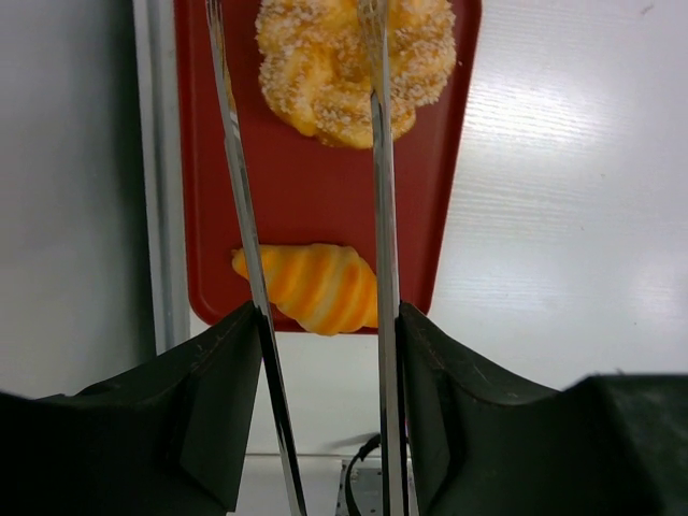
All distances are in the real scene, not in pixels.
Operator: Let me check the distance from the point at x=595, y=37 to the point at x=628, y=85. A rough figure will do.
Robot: 2 inches
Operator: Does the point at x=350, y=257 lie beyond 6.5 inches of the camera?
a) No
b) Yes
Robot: b) Yes
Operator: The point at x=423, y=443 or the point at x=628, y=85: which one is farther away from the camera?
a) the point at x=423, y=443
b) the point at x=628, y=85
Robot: b) the point at x=628, y=85
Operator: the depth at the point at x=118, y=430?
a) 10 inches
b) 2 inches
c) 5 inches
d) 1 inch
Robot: b) 2 inches
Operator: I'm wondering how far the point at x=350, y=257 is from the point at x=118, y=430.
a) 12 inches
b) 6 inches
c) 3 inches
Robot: a) 12 inches
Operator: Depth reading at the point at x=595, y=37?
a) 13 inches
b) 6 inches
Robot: a) 13 inches
